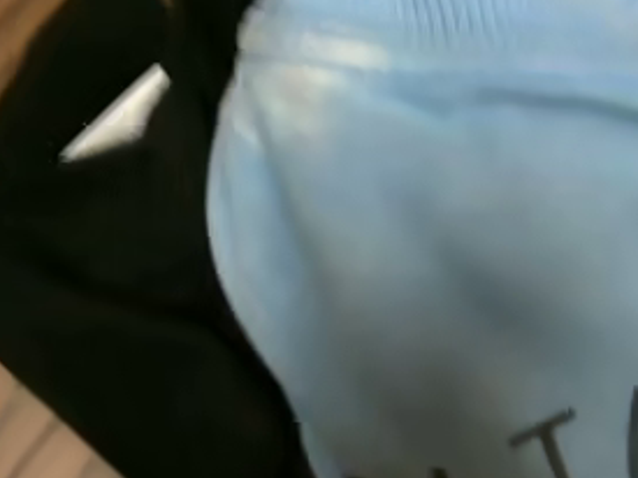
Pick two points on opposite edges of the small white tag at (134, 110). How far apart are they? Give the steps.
Physical span ≈ 2.3 cm
Endpoints: (83, 158), (168, 79)
Apparent span = √((168 - 83)² + (158 - 79)²) = 116 px
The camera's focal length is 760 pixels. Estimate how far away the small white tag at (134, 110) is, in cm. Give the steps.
Distance = focal length × physical span / apparent span = 760 × 2.3 / 116 = 15.1 cm
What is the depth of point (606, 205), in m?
0.120
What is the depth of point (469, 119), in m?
0.122
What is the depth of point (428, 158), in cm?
12.1
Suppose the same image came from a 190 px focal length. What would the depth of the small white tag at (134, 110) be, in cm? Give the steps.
Distance = focal length × physical span / apparent span = 190 × 2.3 / 116 = 3.8 cm
